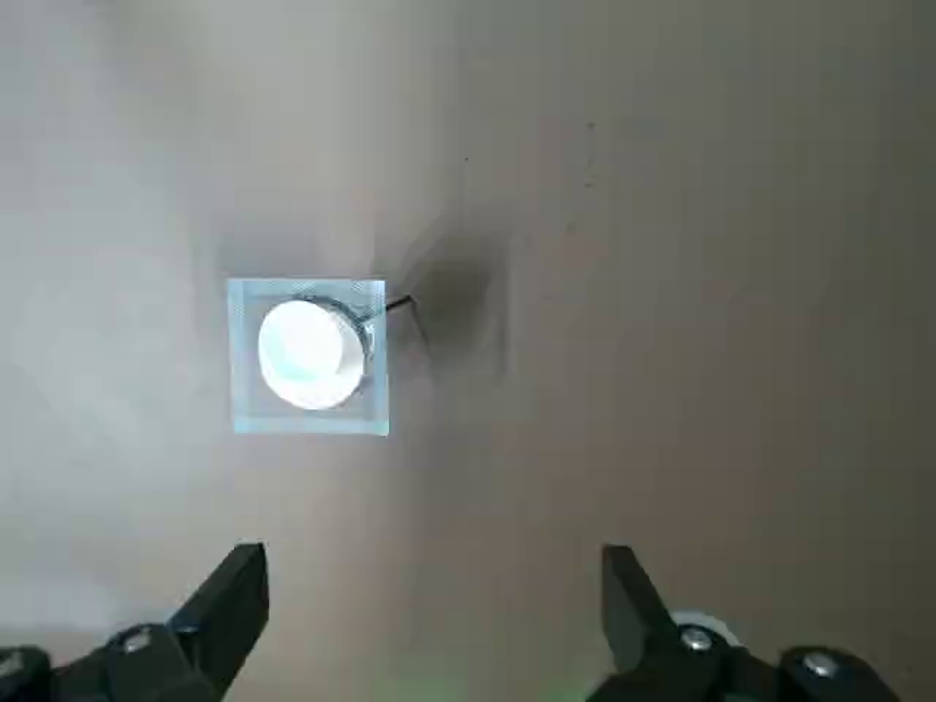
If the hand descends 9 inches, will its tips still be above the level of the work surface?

yes

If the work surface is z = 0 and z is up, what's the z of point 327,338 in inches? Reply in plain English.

Its height is 5.1 inches.

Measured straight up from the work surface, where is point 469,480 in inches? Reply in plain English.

It's 0.0 inches up.

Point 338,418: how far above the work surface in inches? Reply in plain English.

Its height is 5.0 inches.

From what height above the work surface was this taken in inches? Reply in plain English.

It's 22.4 inches up.

